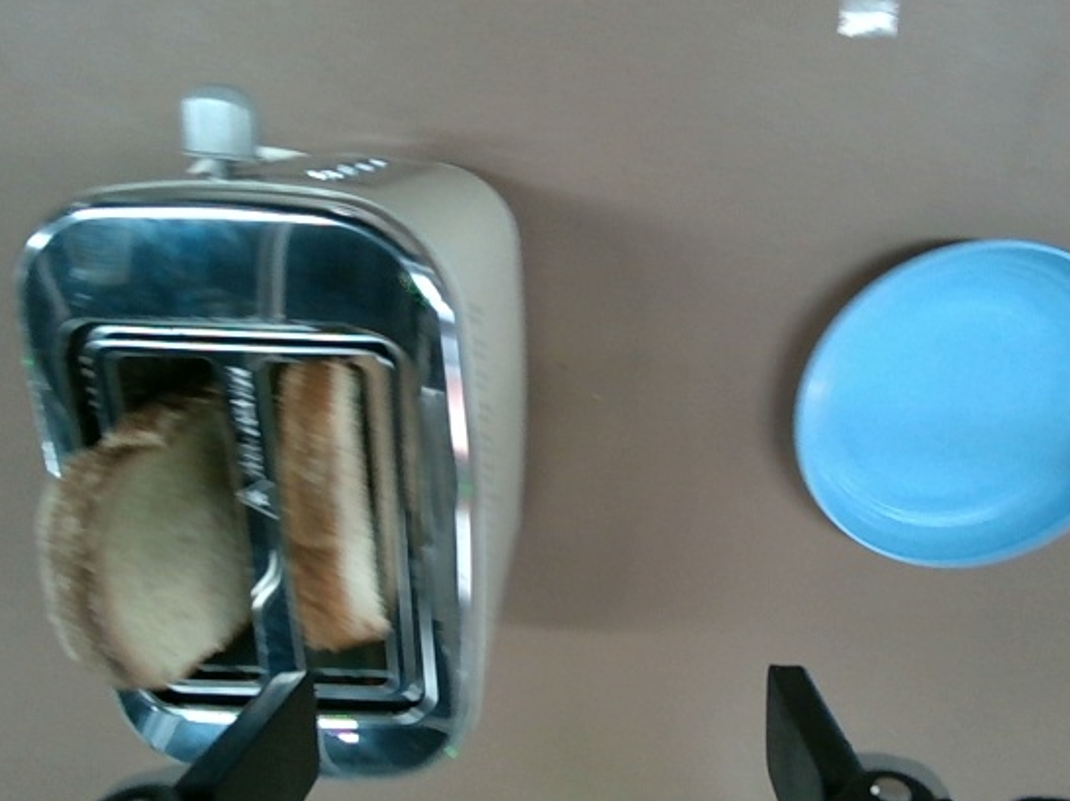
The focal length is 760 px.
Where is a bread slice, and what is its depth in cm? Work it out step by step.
Pixel: (145, 574)
Edge pixels: (121, 423), (165, 684)
Span in pixels = sqrt((165 - 121)^2 + (684 - 423)^2) = 265 px
Physical span ≈ 9.6 cm
Distance from the camera = focal length * physical span / span in pixels = 760 * 9.6 / 265 = 27.5 cm
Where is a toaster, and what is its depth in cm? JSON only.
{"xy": [249, 269], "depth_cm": 24.1}
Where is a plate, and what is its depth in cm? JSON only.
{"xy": [976, 396], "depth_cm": 44.3}
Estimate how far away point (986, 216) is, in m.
0.410
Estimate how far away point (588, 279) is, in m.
0.426
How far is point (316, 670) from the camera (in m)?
0.308
